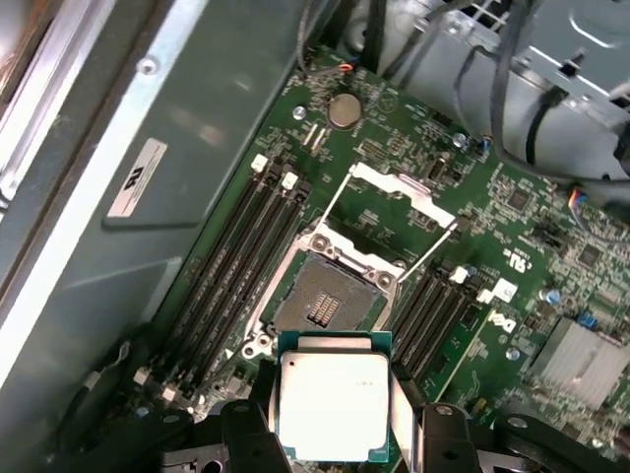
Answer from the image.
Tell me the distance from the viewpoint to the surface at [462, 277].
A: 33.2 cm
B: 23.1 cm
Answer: B: 23.1 cm
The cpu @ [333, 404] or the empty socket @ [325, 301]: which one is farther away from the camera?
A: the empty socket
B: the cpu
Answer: A: the empty socket
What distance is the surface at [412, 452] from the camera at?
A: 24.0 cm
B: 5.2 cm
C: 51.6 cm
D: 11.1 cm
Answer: D: 11.1 cm
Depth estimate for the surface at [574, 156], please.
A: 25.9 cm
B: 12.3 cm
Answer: A: 25.9 cm
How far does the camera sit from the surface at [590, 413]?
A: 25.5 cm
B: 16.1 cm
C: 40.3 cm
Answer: A: 25.5 cm
